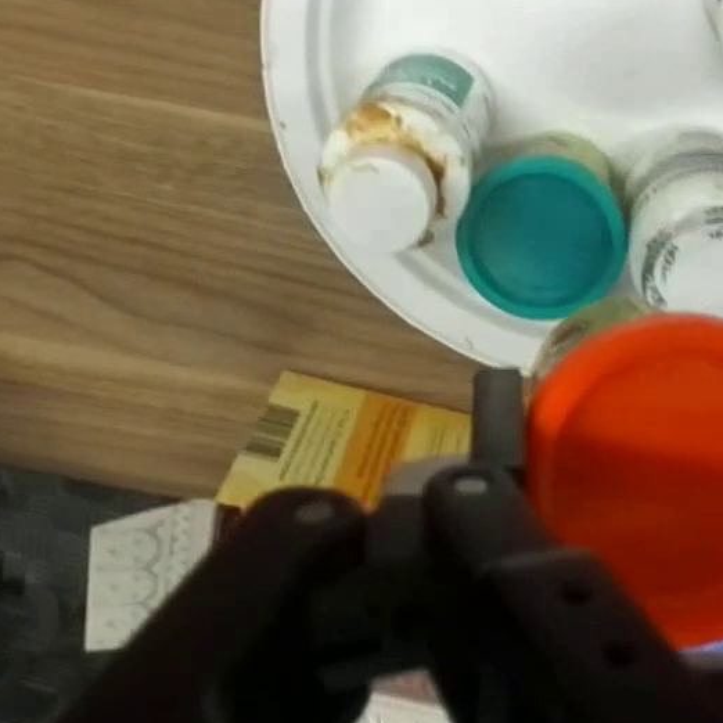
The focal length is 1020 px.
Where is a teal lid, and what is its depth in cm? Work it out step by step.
Location: (543, 227)
Edges: (466, 272), (617, 199)
Size in the image = √((617 - 466)² + (272 - 199)²) = 168 px
True size ≈ 5.1 cm
Distance from the camera = focal length · true size / size in the image = 1020 · 5.1 / 168 = 31.0 cm
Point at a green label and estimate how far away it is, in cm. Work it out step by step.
Location: (420, 68)
Edges: (383, 69), (472, 86)
Size in the image = √((472 - 383)² + (86 - 69)²) = 91 px
True size ≈ 2.8 cm
Distance from the camera = focal length · true size / size in the image = 1020 · 2.8 / 91 = 31.4 cm
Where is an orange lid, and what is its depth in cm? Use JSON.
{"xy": [684, 467], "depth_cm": 15.3}
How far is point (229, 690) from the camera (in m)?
0.089
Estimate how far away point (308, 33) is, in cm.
32.3
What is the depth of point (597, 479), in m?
0.153
